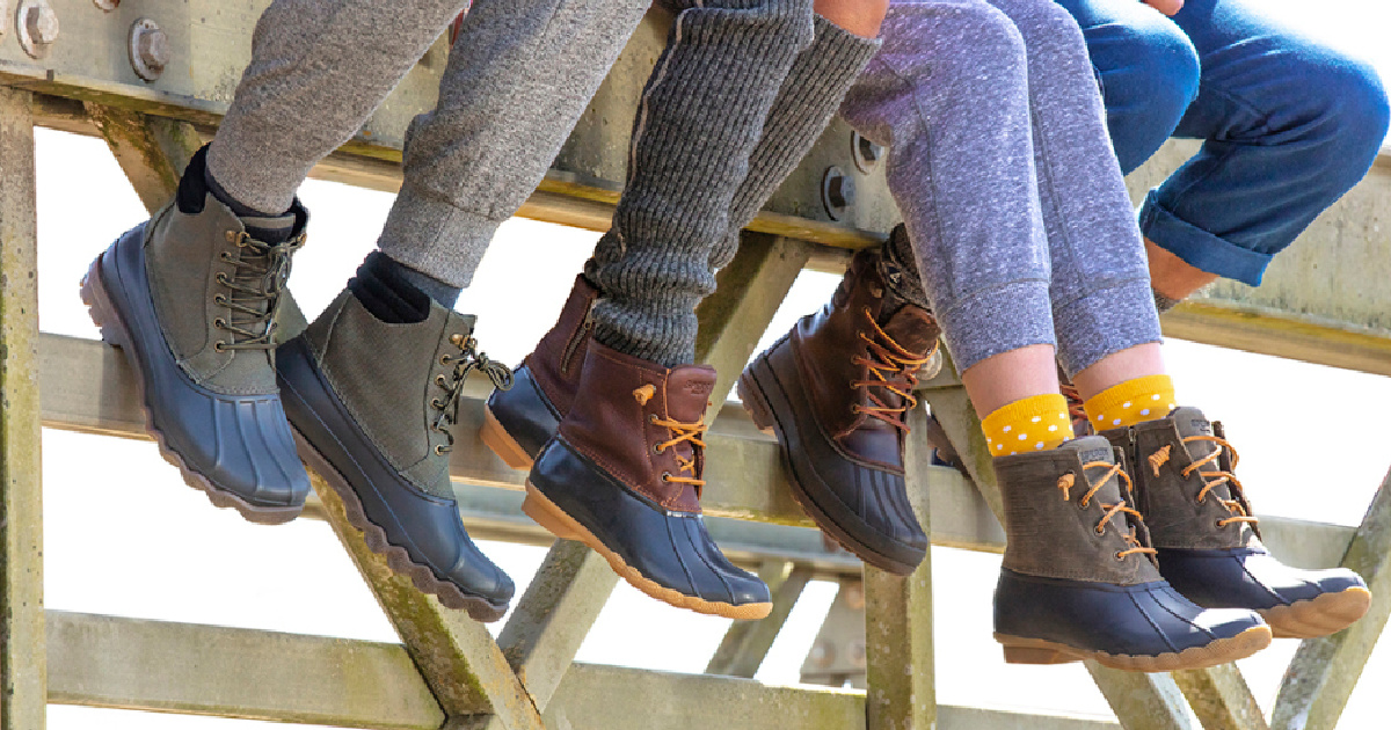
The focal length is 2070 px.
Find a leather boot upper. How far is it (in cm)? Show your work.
Location: (865, 363)
Opposite edges: (862, 252), (865, 460)
Size in pixels = sqrt((865 - 862)^2 + (460 - 252)^2) = 208 px
Actual size: about 22.2 cm
Distance from the camera = focal length * actual size / size in pixels = 2070 * 22.2 / 208 = 220.9 cm
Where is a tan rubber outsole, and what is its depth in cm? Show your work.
Location: (1136, 662)
Opposite edges: (1006, 654), (1267, 645)
Size in pixels = sqrt((1267 - 1006)^2 + (654 - 645)^2) = 261 px
Actual size: about 23.5 cm
Distance from the camera = focal length * actual size / size in pixels = 2070 * 23.5 / 261 = 186.4 cm
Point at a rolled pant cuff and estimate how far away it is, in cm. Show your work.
Location: (1201, 245)
Opposite edges: (1140, 213), (1260, 276)
Size in pixels = sqrt((1260 - 1140)^2 + (276 - 213)^2) = 136 px
Actual size: about 15.0 cm
Distance from the camera = focal length * actual size / size in pixels = 2070 * 15.0 / 136 = 228.3 cm
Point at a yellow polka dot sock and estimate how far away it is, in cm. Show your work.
Location: (1131, 402)
Opposite edges: (1086, 416), (1173, 391)
Size in pixels = sqrt((1173 - 1086)^2 + (416 - 391)^2) = 91 px
Actual size: about 8.6 cm
Distance from the camera = focal length * actual size / size in pixels = 2070 * 8.6 / 91 = 195.6 cm
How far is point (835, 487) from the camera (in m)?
2.155
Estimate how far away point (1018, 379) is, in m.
1.886
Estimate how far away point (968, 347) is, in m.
1.900
